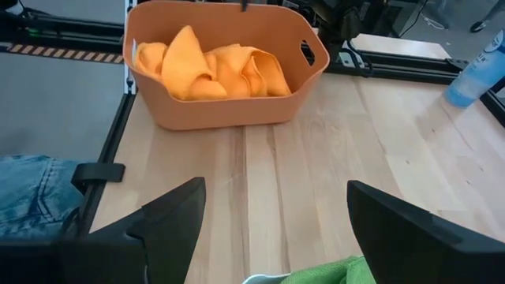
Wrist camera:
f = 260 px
Side offset from my fingertips to the green microfiber towel at (348,271)? [inches] A rough figure will do. Tell me briefly.
=> Approximately 3 inches right.
Is the orange microfiber towel at (235,72) leftward or rightward of the gripper? Tell me briefly.
=> Left!
Robot self-check: advance 4 inches in gripper direction; still short of the green microfiber towel at (348,271)? Answer yes or no.
=> no
How far ahead along the tool axis is the orange microfiber towel at (235,72) from the TCP? [inches] A rough figure will do. Tell me briefly.
=> Around 11 inches to go.
Hand frame: the green microfiber towel at (348,271)'s up/down offset from the tool axis? [inches] A rough figure will do. Tell me briefly.
=> Move 5 inches down.
